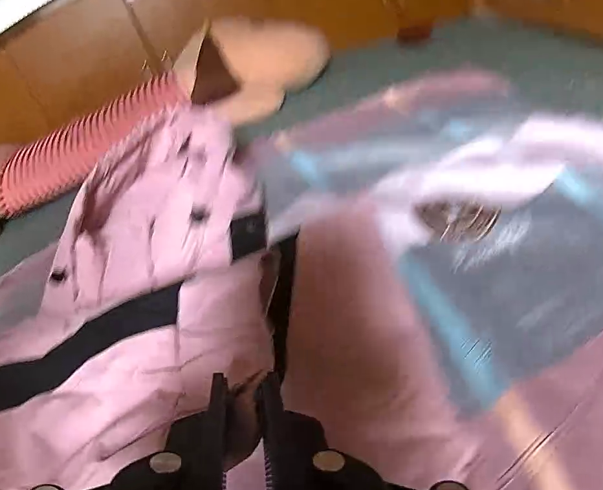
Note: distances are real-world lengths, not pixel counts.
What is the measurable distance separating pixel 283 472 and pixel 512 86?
2.384 ft

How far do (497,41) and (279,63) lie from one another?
1.948ft

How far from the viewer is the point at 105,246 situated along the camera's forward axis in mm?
391

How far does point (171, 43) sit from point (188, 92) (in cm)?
36.9

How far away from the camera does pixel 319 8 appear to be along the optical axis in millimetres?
1068

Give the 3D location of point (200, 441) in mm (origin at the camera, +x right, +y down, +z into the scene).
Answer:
(-22, 44, 79)

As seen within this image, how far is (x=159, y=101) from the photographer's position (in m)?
0.802

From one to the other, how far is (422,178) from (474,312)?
0.619ft

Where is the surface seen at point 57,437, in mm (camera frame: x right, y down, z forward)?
(-133, 105, 171)

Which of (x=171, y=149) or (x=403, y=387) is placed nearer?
(x=403, y=387)

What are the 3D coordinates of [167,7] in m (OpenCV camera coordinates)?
(-0.352, -0.694, 0.947)

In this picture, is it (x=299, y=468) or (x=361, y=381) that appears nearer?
(x=299, y=468)

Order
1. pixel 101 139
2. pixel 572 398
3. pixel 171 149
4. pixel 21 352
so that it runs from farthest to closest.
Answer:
pixel 101 139, pixel 171 149, pixel 21 352, pixel 572 398

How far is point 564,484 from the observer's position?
5.74 inches

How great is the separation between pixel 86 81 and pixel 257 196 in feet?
2.973

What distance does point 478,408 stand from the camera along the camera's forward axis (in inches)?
7.97

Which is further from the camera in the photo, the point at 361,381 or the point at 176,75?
the point at 176,75

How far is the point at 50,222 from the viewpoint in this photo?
0.740 meters

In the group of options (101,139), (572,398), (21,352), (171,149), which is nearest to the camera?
(572,398)

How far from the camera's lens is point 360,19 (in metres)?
1.116

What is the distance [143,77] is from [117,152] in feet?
2.289

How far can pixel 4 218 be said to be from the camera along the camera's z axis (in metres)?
0.821

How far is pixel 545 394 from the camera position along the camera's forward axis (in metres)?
0.195
